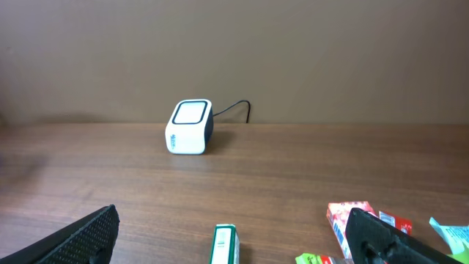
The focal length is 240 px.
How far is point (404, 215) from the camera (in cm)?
31.9
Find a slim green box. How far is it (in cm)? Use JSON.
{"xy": [225, 244], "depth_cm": 26.5}
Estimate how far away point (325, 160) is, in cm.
45.3
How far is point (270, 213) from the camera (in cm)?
34.5
